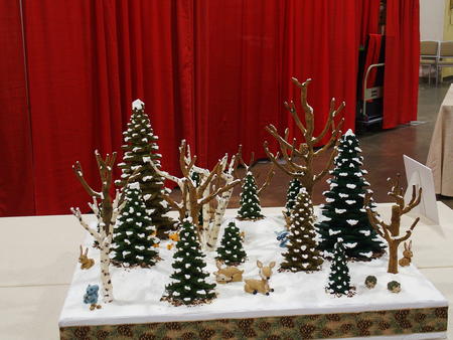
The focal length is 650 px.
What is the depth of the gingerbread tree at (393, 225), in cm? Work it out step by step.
Edges: (397, 177), (388, 272)
Physical span: about 25.3 cm
Apparent span = sqrt((397 - 388)^2 + (272 - 177)^2) = 95 px
Distance = focal length * physical span / apparent span = 650 * 25.3 / 95 = 173.1 cm
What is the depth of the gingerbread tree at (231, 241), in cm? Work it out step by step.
Edges: (231, 221), (231, 266)
Physical span: about 12.4 cm
Apparent span = 266 - 221 = 45 px
Distance = focal length * physical span / apparent span = 650 * 12.4 / 45 = 179.1 cm
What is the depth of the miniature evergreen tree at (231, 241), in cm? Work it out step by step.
Edges: (231, 221), (231, 266)
Physical span: about 12.4 cm
Apparent span = 266 - 221 = 45 px
Distance = focal length * physical span / apparent span = 650 * 12.4 / 45 = 179.1 cm
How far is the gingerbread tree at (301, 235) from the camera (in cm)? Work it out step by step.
Edges: (305, 188), (288, 271)
Physical span: about 23.2 cm
Apparent span = sqrt((305 - 288)^2 + (271 - 188)^2) = 85 px
Distance = focal length * physical span / apparent span = 650 * 23.2 / 85 = 177.4 cm
